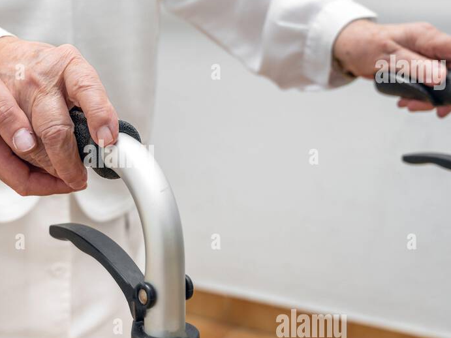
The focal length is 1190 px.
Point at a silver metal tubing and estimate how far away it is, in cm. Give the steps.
Position in the image: (155, 233)
Endpoints: (132, 137), (179, 335)
Size in pixels = √((179 − 132)² + (335 − 137)²) = 204 px
True size ≈ 12.9 cm
Distance from the camera = focal length × true size / size in pixels = 1190 × 12.9 / 204 = 75.2 cm
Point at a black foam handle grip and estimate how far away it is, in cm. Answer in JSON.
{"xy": [443, 94], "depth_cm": 101.7}
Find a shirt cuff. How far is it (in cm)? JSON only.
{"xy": [327, 40], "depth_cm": 109.6}
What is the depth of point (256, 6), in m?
1.16
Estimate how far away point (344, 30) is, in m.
1.09
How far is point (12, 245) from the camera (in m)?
1.11
